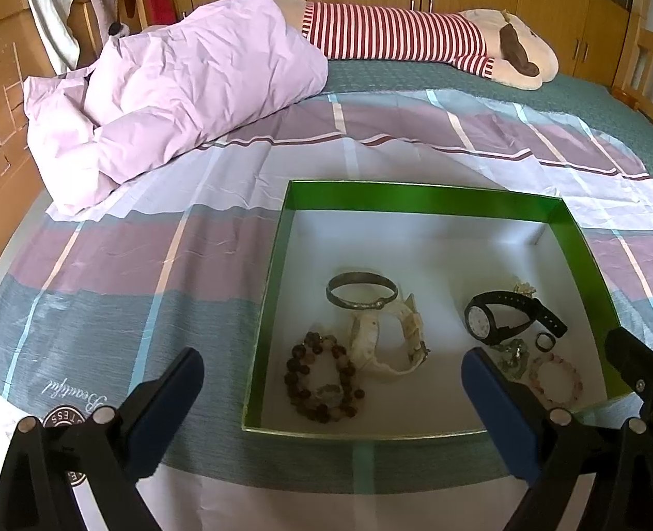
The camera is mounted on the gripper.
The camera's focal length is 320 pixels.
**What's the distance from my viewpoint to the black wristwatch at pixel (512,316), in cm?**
Approximately 25.9 centimeters

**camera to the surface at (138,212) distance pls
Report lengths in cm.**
Approximately 36.5 centimeters

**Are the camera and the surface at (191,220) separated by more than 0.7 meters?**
No

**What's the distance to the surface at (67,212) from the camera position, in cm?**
Approximately 36.0 centimeters

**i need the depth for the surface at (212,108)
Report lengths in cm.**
Approximately 41.4 centimeters

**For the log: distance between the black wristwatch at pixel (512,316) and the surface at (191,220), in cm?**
Approximately 36.0 centimeters

